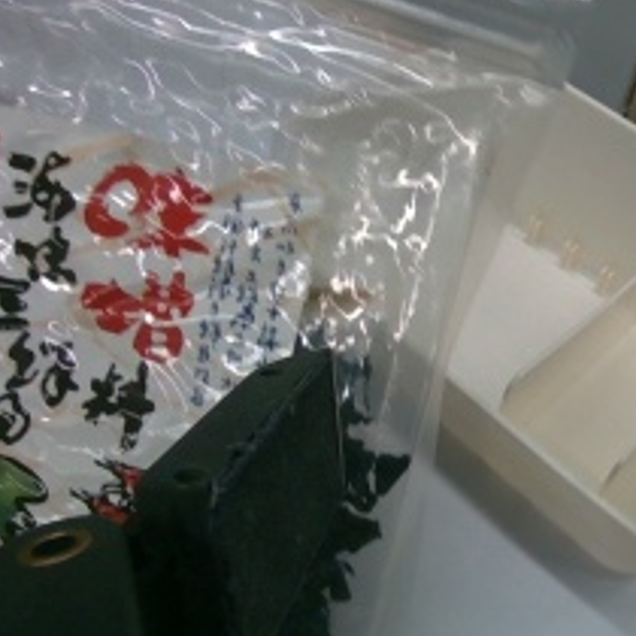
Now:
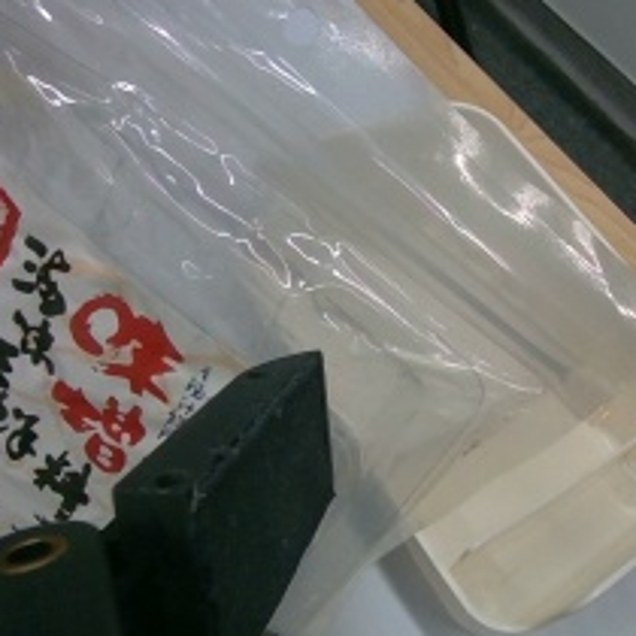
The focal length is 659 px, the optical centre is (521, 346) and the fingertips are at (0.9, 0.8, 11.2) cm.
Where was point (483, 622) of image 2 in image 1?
out of view
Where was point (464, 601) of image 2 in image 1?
[625, 521]
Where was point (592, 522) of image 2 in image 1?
out of view
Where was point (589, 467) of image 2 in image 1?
out of view
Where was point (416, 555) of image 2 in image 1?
[553, 490]
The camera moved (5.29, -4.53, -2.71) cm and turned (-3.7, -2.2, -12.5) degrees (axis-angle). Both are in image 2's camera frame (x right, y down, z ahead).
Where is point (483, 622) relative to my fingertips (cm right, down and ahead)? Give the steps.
In image 1: out of view, so can't triangulate
Depth by eye: about 24.8 cm
Right of the camera = (x - centre x) * depth / focal length = (483 - 521) * 24.8 / 659 = -1.4 cm
Down from the camera = (y - centre y) * depth / focal length = (622 - 346) * 24.8 / 659 = 10.4 cm
Offset = (right, down, depth) - fingertips = (-1.4, 10.4, 24.8) - (0.9, 0.8, 11.2) = (-2.3, 9.6, 13.6) cm
Between the fingers? no
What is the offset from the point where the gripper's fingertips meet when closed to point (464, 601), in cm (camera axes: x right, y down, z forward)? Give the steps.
In image 1: (625, 521)
Lens distortion: small
Corrected for the turn = (625, 521) rotated by (3.7, 2.2, 12.5) degrees = (614, 498)
Shift in x = 614 - 464 = 150 px
Pixels from centre = 614 - 521 = 93 px
Depth = (focal length * move right - pixels from centre * move ahead) / shift = (659 * 5.29 - 93 * (-2.71)) / 150 = (3486.11 - (-252.03)) / 150 = 3738.14 / 150 = 24.9 cm
Right of the camera = (x - centre x) * depth / focal length = (464 - 521) * 24.9 / 659 = -2.2 cm
Down from the camera = (y - centre y) * depth / focal length = (601 - 346) * 24.9 / 659 = 9.6 cm
Offset = (right, down, depth) - fingertips = (-2.2, 9.6, 24.9) - (0.9, 0.8, 11.2) = (-3.1, 8.8, 13.7) cm
Between the fingers? no
